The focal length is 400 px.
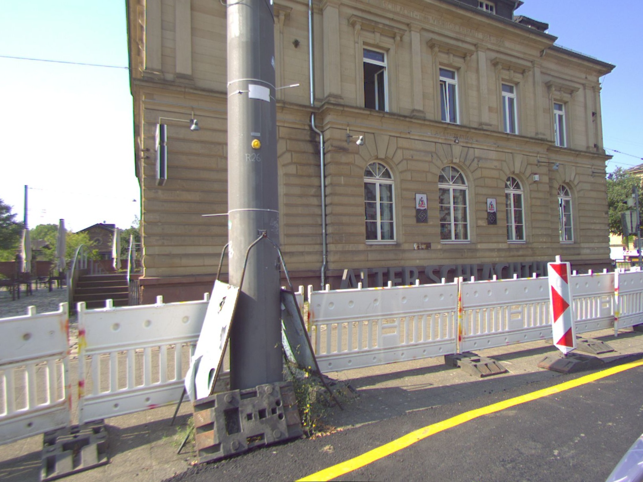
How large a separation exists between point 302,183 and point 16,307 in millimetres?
10310

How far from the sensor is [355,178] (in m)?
12.7

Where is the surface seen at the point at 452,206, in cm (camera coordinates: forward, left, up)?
(1471, -489, 125)

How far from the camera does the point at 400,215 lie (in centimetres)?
1352

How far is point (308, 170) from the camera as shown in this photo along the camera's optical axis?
41.3ft

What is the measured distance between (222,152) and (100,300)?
195 inches

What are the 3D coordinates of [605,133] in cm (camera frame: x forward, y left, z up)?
(1949, -1428, 521)

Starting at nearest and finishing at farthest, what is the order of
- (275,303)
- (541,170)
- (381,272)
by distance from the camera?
(275,303), (381,272), (541,170)

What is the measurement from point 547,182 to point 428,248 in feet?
23.1

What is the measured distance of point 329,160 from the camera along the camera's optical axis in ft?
41.2

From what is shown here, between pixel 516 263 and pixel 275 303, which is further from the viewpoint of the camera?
pixel 516 263

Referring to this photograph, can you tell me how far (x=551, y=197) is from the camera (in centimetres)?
1662

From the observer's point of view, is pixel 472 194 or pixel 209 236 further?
pixel 472 194

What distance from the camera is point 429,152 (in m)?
14.0

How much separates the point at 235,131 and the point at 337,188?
9017 mm

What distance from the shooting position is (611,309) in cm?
662

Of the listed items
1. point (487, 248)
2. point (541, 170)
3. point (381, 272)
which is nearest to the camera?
point (381, 272)

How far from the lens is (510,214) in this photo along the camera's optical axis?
54.8 ft

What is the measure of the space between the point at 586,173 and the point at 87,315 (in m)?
20.8

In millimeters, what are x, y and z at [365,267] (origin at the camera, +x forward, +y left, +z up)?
(12114, -1342, -769)

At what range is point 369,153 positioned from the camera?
42.5 ft

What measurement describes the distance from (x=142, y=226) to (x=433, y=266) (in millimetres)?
8939

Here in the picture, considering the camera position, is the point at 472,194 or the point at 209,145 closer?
the point at 209,145
